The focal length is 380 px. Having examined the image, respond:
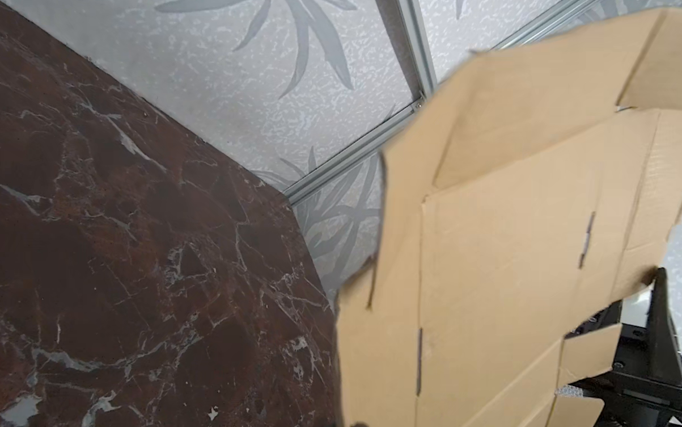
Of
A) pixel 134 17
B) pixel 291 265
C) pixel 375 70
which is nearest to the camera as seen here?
pixel 134 17

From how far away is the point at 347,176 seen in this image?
0.892 metres

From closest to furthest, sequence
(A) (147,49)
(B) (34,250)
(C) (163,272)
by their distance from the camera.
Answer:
(B) (34,250)
(C) (163,272)
(A) (147,49)

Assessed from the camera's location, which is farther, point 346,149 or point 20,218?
point 346,149

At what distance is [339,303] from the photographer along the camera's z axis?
0.086m

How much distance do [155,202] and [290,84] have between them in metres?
0.333

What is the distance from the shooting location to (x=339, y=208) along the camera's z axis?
2.889 feet

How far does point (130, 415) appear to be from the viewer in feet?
0.914

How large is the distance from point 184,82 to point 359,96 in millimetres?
330

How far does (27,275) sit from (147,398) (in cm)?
12.0

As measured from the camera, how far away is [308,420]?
0.482 m

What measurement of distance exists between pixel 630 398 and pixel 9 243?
0.479 meters

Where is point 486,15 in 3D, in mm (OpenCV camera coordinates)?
(280, -352, 737)

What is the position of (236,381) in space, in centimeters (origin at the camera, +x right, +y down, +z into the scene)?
(-10.9, 16.6, 40.0)

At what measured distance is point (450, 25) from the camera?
716 mm

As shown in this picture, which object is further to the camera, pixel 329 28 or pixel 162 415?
pixel 329 28

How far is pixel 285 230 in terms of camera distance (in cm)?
74.9

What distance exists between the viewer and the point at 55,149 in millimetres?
347

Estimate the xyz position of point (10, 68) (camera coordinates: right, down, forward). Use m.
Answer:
(-0.294, -0.120, 0.351)

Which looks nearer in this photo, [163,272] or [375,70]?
[163,272]

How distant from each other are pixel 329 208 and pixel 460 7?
1.492 feet

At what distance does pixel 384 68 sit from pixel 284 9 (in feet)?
0.801

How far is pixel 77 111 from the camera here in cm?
39.9
